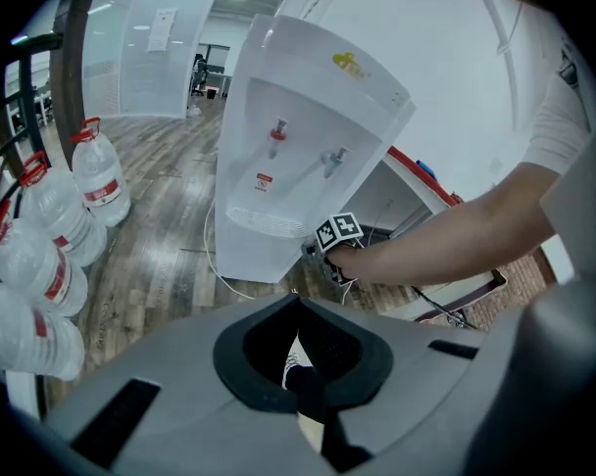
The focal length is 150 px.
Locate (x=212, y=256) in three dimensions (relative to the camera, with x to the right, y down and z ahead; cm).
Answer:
(-44.0, 9.8, 69.1)

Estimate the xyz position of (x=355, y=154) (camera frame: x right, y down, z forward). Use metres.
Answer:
(0.107, -0.155, 0.238)

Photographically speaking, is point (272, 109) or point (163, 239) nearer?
point (272, 109)

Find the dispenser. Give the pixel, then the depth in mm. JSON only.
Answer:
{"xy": [306, 145], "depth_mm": 225}

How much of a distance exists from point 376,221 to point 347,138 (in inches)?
51.81

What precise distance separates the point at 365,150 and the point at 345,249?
205 mm

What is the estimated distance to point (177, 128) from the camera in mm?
1287

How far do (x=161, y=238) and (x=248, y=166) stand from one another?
0.739 metres

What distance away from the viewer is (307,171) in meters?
0.275

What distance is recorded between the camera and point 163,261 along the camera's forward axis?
0.561 metres

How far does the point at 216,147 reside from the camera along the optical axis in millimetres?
1312

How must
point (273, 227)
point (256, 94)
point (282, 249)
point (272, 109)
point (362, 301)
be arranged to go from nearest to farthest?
point (256, 94), point (272, 109), point (273, 227), point (282, 249), point (362, 301)

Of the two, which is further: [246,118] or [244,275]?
[244,275]

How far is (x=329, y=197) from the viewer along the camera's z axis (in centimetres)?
33.1

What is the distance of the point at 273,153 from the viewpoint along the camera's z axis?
23.4 cm

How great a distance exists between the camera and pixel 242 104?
0.155 metres

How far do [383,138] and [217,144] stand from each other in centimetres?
181.4

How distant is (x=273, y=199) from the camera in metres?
0.333
